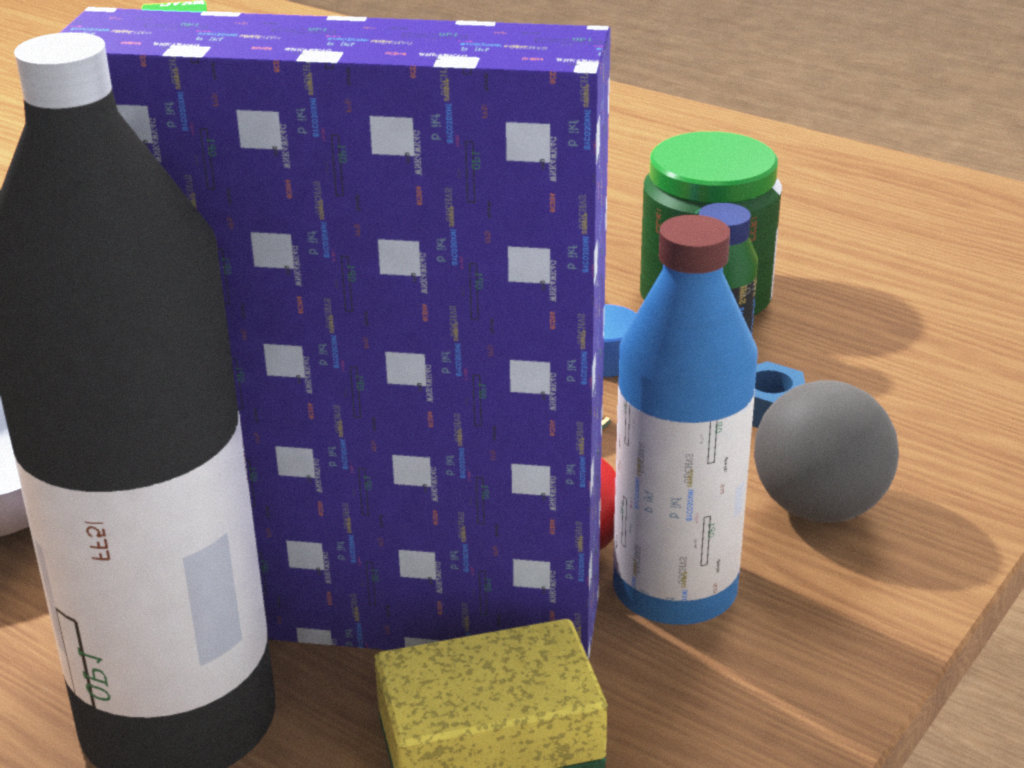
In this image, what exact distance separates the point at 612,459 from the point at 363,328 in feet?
0.855

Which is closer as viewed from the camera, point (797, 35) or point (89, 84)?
point (89, 84)

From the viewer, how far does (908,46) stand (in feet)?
12.657

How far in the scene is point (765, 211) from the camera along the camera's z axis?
0.941 meters

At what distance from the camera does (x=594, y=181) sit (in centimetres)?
58.3

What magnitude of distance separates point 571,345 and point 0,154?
2.467ft

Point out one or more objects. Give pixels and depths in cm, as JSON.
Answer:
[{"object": "bottle", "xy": [683, 433], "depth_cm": 68.2}]

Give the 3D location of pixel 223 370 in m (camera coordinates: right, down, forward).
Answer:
(-0.110, -0.005, 0.589)

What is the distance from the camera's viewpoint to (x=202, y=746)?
0.653m

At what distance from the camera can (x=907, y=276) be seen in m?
1.031

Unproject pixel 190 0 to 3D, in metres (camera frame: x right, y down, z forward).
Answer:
(-0.318, -0.379, 1.530)

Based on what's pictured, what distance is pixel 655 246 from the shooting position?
37.91 inches

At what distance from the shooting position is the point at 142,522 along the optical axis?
23.06 inches

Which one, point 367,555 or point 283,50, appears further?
point 367,555

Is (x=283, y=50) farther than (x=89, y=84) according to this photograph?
Yes

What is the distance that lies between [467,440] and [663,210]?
0.335 m

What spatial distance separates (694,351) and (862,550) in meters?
0.185

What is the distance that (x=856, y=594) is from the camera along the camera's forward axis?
758mm
